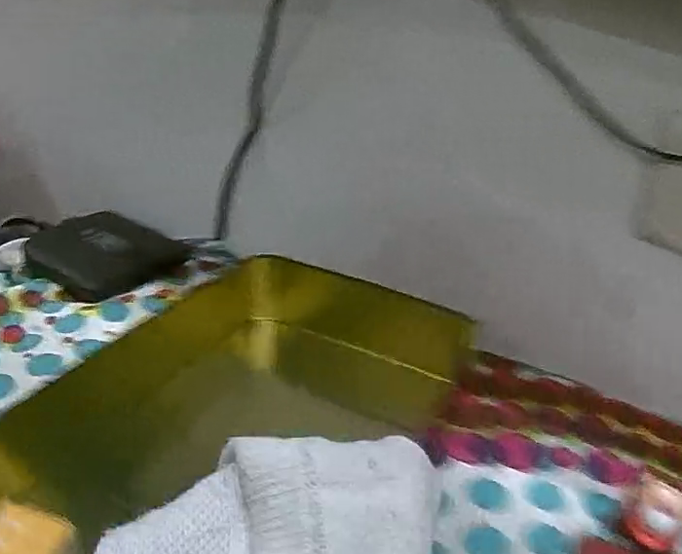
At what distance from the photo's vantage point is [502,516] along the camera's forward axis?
0.280 metres

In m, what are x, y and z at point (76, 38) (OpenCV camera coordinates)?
(-0.226, -0.231, 0.482)

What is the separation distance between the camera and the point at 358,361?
0.381m

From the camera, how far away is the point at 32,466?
24.2 centimetres

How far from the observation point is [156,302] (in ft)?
1.411

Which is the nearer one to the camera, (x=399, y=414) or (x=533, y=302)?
(x=399, y=414)

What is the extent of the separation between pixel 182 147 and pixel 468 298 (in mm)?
258

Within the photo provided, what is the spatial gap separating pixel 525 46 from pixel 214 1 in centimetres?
22.9

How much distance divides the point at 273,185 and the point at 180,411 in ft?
0.695

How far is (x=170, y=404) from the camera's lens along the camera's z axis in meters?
0.319

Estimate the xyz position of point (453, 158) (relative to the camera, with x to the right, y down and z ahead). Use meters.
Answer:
(0.077, -0.083, 0.402)

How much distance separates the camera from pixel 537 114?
14.51 inches

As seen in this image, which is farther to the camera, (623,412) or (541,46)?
(623,412)

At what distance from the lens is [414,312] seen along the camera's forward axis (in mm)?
364

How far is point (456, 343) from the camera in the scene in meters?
0.358

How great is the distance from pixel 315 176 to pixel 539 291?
182 millimetres

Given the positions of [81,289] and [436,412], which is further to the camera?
[81,289]

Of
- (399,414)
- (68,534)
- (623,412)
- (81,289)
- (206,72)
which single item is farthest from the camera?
(206,72)

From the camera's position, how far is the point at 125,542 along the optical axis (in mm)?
94

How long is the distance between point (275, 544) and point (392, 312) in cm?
27.9

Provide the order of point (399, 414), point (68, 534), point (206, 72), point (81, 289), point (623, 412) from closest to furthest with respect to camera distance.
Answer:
point (68, 534) < point (399, 414) < point (623, 412) < point (81, 289) < point (206, 72)

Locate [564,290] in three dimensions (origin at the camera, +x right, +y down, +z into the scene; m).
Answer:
(0.156, 0.003, 0.399)

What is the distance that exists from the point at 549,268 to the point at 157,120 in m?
0.330
